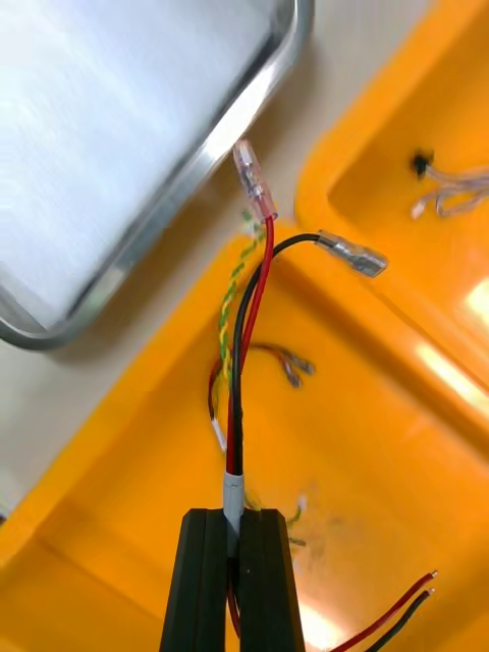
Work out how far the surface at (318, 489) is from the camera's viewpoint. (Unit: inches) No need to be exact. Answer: about 11 inches
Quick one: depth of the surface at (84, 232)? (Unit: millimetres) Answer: about 245 millimetres
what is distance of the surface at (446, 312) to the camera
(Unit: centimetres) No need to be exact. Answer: about 26 centimetres
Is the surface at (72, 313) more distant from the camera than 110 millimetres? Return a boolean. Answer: true
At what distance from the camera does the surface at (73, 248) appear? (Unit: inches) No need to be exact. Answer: about 10 inches
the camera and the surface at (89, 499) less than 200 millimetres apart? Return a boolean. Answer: false
